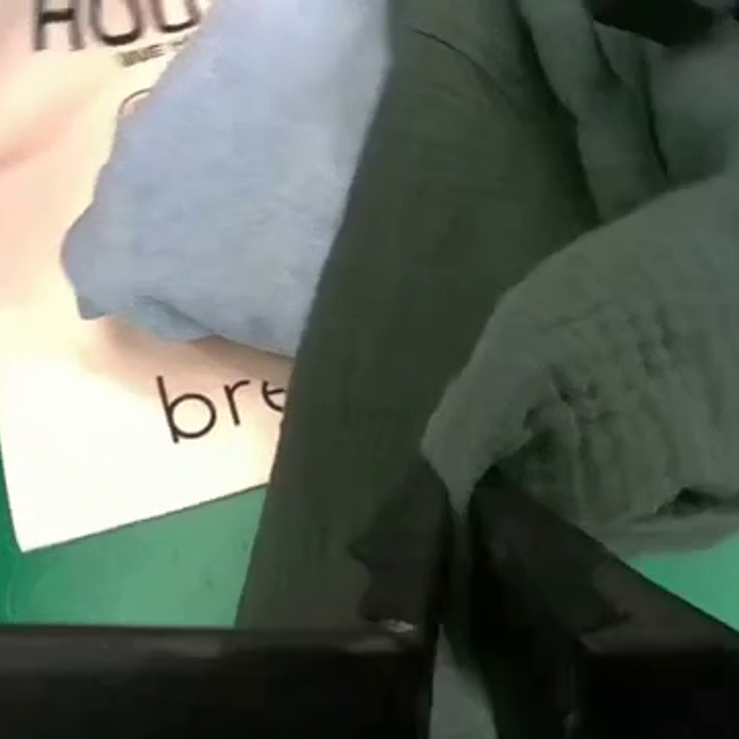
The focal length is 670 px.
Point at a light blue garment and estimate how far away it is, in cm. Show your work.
Location: (196, 247)
Edges: (120, 124), (346, 193)
Span in pixels = √((346 − 120)² + (193 − 124)²) = 236 px
Real span ≈ 9.0 cm
Distance = focal length × real span ÷ span in pixels = 670 × 9.0 ÷ 236 = 25.6 cm
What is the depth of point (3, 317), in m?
0.287
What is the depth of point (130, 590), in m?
0.258
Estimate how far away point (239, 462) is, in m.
0.276
